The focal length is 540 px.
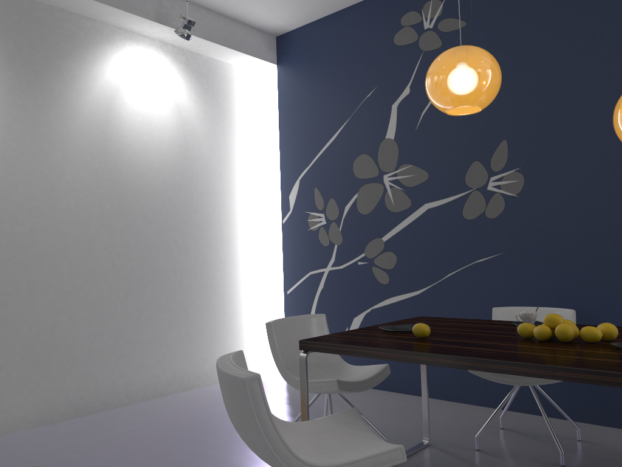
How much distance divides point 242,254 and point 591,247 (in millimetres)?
3213

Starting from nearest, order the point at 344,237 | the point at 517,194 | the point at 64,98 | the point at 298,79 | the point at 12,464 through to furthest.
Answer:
1. the point at 12,464
2. the point at 517,194
3. the point at 64,98
4. the point at 344,237
5. the point at 298,79

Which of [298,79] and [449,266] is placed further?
[298,79]

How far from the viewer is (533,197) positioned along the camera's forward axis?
12.7 feet

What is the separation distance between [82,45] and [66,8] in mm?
285

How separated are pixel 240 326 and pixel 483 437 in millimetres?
2740

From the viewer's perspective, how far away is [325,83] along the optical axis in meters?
5.18

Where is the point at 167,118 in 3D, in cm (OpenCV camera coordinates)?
(-131, -105, 494)

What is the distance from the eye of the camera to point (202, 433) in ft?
12.1

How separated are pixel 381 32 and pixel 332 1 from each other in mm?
558

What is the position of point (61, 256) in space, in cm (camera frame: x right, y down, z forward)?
(-192, 18, 414)

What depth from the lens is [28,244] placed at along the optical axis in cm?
397

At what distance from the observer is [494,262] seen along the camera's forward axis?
13.3ft

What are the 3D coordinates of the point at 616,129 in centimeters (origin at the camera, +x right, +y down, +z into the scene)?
(120, -41, 212)

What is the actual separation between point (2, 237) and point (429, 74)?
10.3 feet

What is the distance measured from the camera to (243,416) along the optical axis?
5.75 feet

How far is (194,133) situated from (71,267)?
173 cm

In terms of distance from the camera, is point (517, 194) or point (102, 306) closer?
point (517, 194)

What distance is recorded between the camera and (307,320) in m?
3.48

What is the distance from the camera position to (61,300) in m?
4.12

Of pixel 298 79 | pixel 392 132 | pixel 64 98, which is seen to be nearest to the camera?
pixel 64 98

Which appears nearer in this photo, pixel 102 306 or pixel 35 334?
pixel 35 334

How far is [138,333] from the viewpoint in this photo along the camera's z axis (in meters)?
4.59
